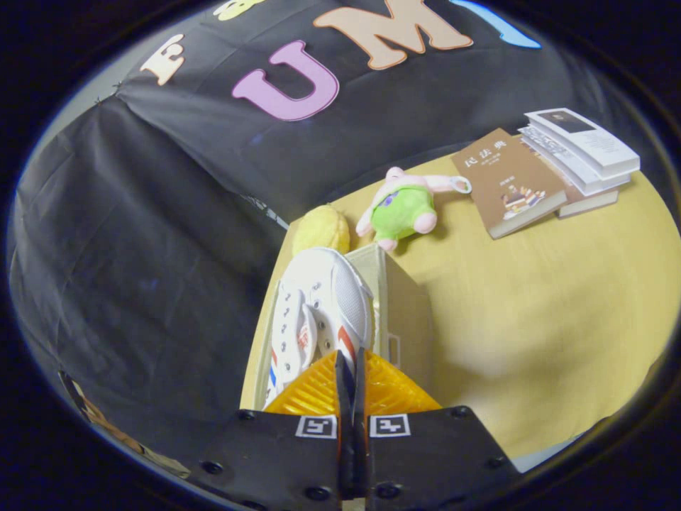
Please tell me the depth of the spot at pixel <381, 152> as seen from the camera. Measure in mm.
It's 716 millimeters away.

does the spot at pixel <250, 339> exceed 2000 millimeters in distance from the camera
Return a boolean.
false

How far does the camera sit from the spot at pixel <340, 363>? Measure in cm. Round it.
Estimated at 12 centimeters.

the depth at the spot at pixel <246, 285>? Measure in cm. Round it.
It's 86 centimeters away.

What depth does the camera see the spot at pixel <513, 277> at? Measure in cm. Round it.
That's 29 centimeters.

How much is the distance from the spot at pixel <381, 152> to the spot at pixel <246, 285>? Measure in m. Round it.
That's roughly 0.75 meters.

